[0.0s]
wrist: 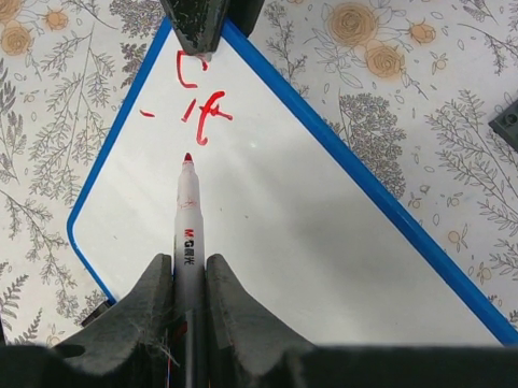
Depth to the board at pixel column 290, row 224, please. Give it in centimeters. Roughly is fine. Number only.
20
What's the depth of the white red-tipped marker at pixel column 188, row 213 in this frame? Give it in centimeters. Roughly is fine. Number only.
16
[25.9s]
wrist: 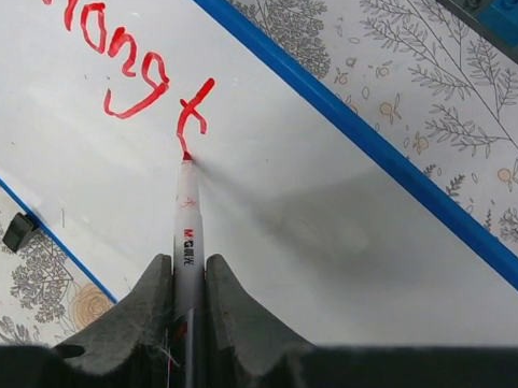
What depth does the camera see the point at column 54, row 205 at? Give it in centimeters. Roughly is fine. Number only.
27
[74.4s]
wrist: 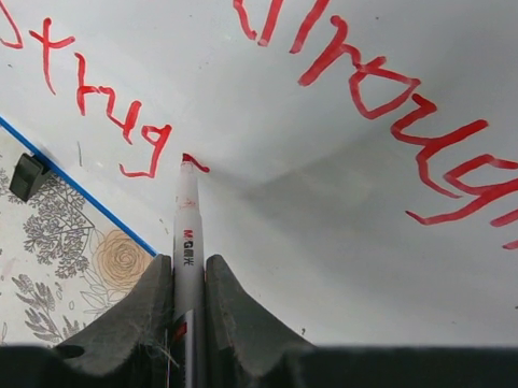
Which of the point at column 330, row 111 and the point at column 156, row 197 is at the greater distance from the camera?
point at column 156, row 197
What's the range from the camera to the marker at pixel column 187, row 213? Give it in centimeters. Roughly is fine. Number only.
16
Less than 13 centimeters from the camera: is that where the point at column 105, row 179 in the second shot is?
No.
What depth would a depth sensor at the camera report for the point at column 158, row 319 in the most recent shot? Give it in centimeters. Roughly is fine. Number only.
9
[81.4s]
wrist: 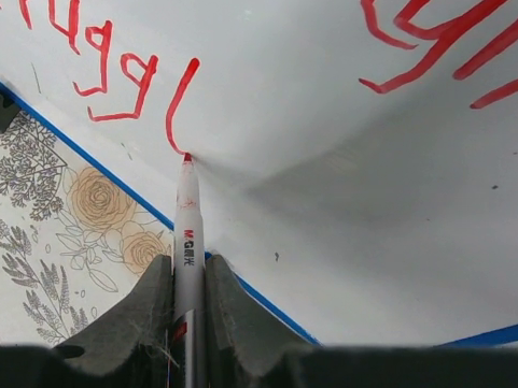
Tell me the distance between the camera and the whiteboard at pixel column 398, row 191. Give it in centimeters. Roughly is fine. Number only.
15
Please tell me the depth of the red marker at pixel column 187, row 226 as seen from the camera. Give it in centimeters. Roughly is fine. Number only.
15
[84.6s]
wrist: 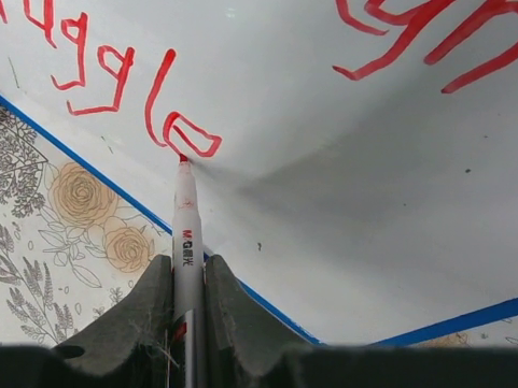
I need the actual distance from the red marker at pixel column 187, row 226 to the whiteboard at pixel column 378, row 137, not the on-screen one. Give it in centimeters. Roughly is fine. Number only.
7
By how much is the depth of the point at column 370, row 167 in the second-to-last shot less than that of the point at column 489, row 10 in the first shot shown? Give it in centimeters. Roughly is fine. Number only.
26
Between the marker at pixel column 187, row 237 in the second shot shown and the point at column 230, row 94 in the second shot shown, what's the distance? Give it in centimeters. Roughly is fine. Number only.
5
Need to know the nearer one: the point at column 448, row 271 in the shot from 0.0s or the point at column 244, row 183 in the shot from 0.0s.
point at column 448, row 271 in the shot from 0.0s
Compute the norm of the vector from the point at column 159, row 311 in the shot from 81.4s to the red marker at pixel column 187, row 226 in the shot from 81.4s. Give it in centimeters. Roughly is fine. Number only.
6
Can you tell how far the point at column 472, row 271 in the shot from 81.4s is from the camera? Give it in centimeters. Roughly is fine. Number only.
15
